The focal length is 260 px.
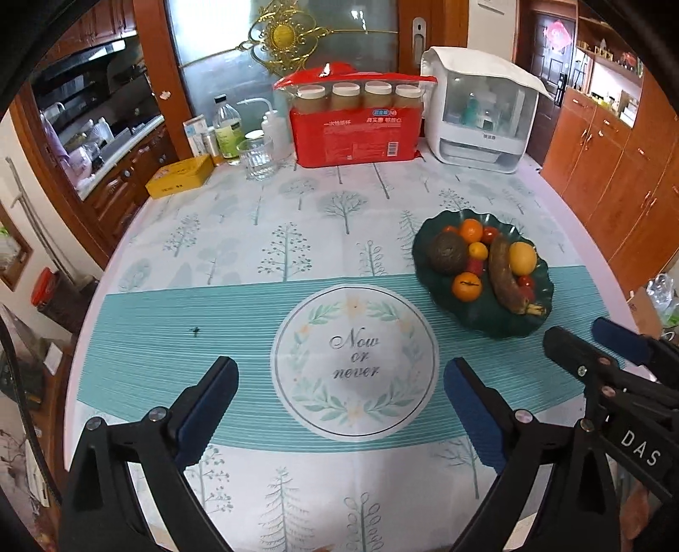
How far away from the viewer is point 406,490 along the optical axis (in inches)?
8.16

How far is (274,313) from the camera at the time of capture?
342mm

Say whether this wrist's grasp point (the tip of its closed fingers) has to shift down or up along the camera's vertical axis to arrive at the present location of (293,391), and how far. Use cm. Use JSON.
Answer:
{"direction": "down", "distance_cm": 8.4}

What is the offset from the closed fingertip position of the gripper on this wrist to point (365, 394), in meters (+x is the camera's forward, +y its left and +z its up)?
(0.145, -0.031, -0.085)

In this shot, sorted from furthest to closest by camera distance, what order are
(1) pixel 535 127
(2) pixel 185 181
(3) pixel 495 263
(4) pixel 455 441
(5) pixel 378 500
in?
(1) pixel 535 127
(2) pixel 185 181
(3) pixel 495 263
(4) pixel 455 441
(5) pixel 378 500

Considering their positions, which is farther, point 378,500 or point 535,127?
point 535,127

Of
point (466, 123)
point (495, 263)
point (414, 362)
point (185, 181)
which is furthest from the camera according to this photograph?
point (185, 181)

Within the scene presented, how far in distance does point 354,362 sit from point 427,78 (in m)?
0.558

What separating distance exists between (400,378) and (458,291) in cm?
13.6

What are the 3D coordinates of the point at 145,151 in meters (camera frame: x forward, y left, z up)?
(1.233, 1.311, 0.930)

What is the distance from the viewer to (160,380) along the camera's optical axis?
0.287 m

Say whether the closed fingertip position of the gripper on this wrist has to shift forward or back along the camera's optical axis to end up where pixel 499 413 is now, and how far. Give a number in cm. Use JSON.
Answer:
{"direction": "back", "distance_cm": 6.3}

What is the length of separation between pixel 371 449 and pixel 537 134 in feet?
10.648

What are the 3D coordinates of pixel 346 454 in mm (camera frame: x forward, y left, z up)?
(237, -9, -177)

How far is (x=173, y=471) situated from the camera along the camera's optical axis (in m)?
0.045

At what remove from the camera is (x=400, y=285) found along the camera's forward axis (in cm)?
35.7

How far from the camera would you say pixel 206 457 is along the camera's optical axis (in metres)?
0.232

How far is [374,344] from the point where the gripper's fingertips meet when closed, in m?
0.188

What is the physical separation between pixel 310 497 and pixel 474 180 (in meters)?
0.658

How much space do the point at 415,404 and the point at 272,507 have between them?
7.87 inches

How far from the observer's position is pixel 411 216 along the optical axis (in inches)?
17.27

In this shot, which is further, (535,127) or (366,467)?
(535,127)

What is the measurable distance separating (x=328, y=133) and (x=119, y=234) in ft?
4.611

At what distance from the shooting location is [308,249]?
405mm

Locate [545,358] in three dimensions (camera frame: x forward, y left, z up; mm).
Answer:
(271, -293, -99)

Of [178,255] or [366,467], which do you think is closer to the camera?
[366,467]

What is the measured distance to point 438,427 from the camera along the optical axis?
0.805 feet
